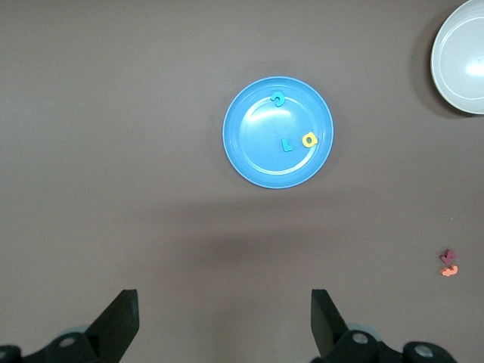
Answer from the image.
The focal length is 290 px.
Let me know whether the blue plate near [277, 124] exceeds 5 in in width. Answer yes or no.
Yes.
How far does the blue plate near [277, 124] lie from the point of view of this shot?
I'd estimate 21.2 in.
